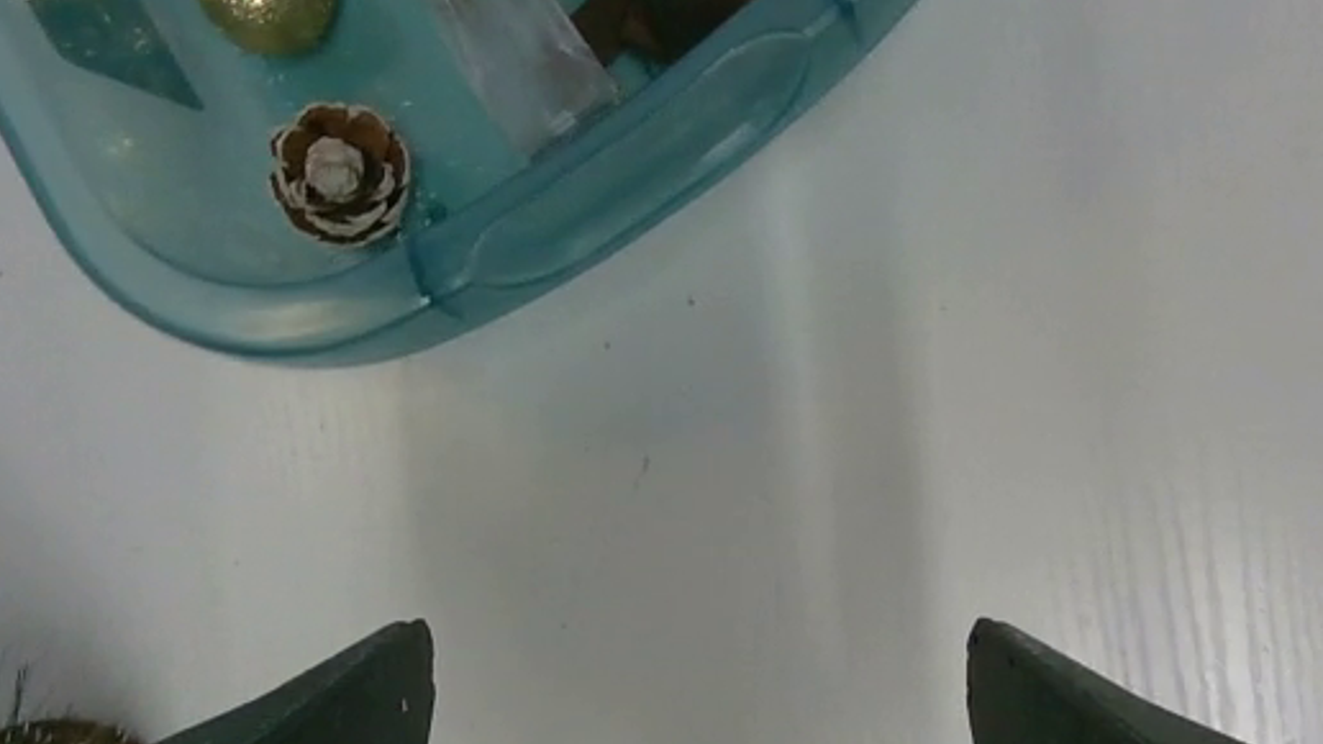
From this vantage point, how far off is the pine cone at <342, 178> in cm? Roughly is fine. Tell me briefly.
The depth of the pine cone at <342, 178> is 28 cm.
From this photo, how wide is the pine cone at <342, 178> in cm? Roughly is fine. Tell me briefly.
The pine cone at <342, 178> measures 4 cm across.
